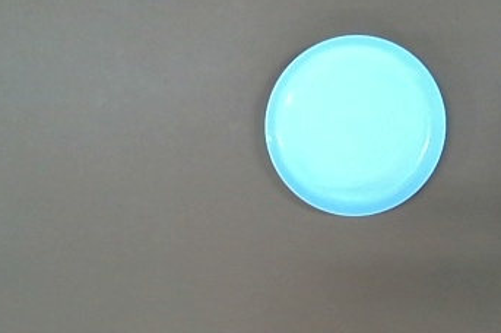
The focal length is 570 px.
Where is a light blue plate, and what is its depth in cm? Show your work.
Position in the image: (357, 114)
Edge pixels: (291, 189), (419, 61)
Apparent size = √((419 − 291)² + (189 − 61)²) = 181 px
Physical size ≈ 18.7 cm
Depth = focal length × physical size / apparent size = 570 × 18.7 / 181 = 58.9 cm
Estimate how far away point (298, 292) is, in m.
0.625
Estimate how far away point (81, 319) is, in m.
0.635
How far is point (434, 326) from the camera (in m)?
0.626
